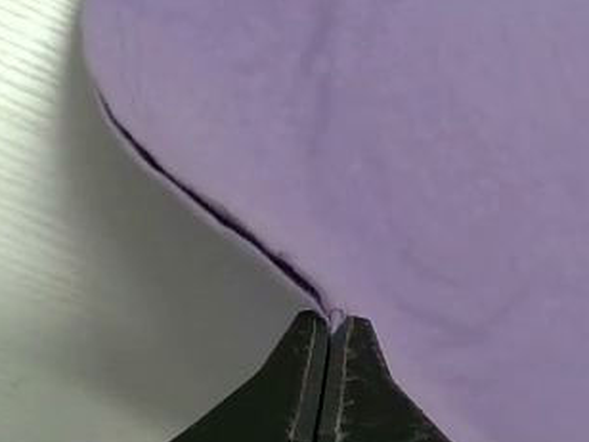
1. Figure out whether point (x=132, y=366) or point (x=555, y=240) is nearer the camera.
Point (x=132, y=366).
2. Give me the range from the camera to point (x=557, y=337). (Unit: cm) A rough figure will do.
Around 35cm.
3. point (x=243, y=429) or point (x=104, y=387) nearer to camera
Point (x=243, y=429).
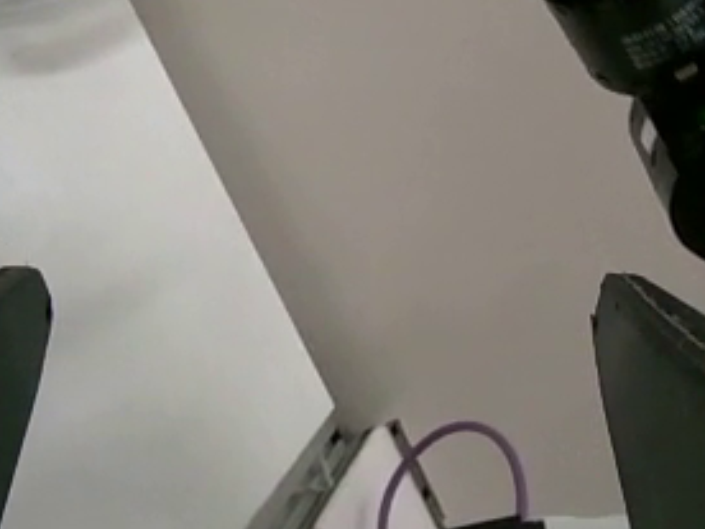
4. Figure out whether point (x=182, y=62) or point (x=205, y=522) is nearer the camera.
Point (x=205, y=522).
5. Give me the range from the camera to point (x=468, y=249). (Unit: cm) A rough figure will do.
Around 78cm.
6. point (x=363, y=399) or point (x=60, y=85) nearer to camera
Point (x=60, y=85).
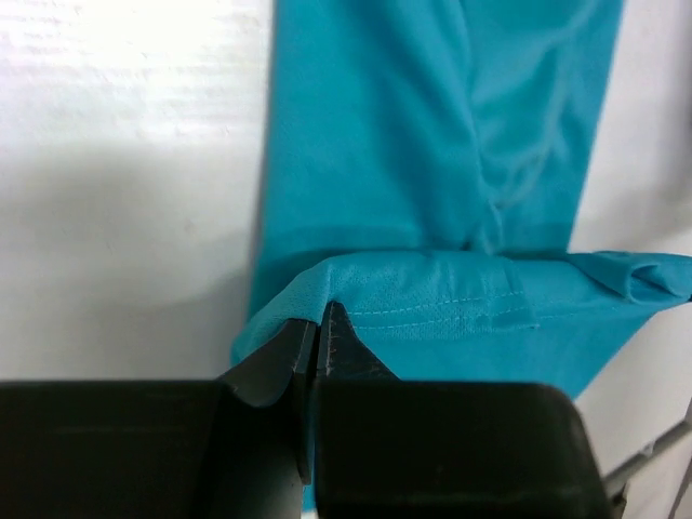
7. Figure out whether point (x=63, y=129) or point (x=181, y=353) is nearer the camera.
Point (x=63, y=129).
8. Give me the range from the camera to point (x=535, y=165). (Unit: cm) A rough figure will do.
Around 25cm.
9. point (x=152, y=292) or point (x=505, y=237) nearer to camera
Point (x=152, y=292).
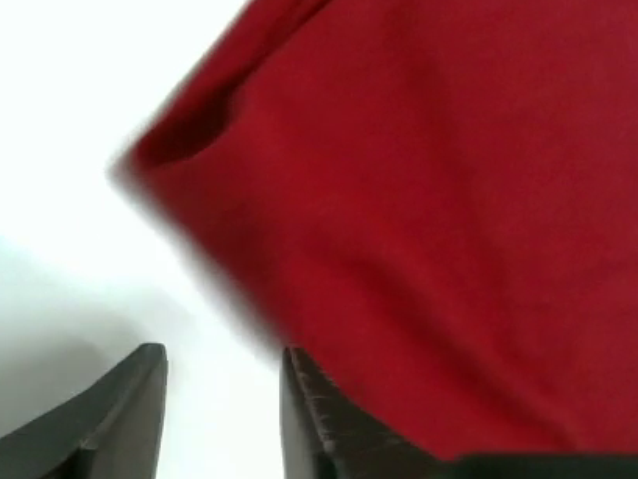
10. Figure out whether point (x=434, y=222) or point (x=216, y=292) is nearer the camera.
Point (x=216, y=292).
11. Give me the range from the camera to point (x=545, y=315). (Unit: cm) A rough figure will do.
Around 33cm.
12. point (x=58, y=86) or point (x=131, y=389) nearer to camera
Point (x=131, y=389).
